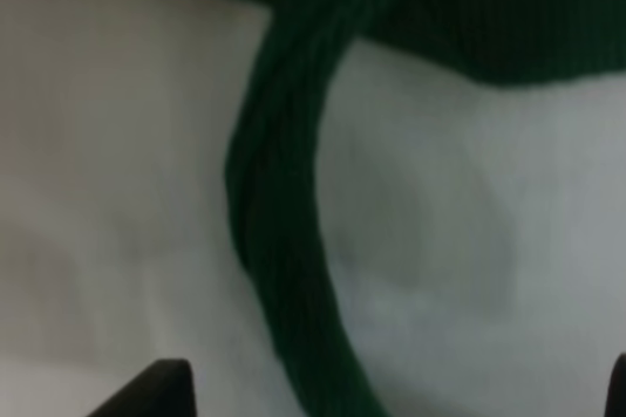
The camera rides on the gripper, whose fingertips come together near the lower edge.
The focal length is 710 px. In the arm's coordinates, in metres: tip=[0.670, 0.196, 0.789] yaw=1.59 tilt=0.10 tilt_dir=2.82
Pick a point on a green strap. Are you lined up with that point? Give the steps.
Green strap: at (498, 14)
Spot straight below the gripper: (385, 274)
Offset right in the picture ≈ 0.025 m
Offset up in the picture ≈ 0.065 m
Picture right, in the arm's axes = (cos(yaw), sin(yaw)) = (cos(1.59), sin(1.59)) = (-0.019, 1.000)
Picture up, in the arm's axes = (-sin(yaw), cos(yaw)) = (-1.000, -0.019)
Move = offset right × picture right + offset up × picture up = 0.025 × (-0.019, 1.000) + 0.065 × (-1.000, -0.019) = (-0.065, 0.024) m
New position = tip + move = (0.670, 0.196) + (-0.065, 0.024) = (0.605, 0.220) m
Length of the move = √((-0.065)² + 0.024²) = 0.069 m
Lined up (within 0.02 m)? 0.069 ≥ 0.02, so no
